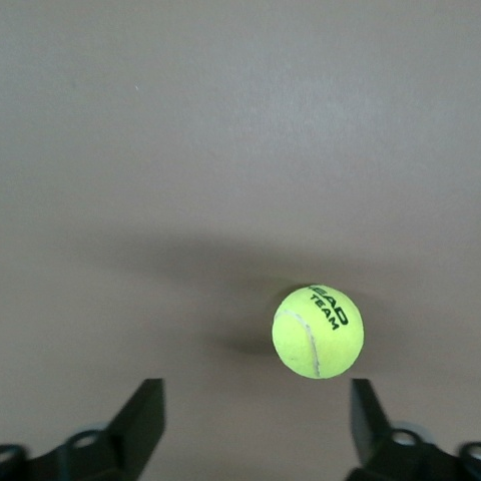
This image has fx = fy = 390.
How wide is the tennis ball where the fingers would close on it? I need it in mm. About 63mm.
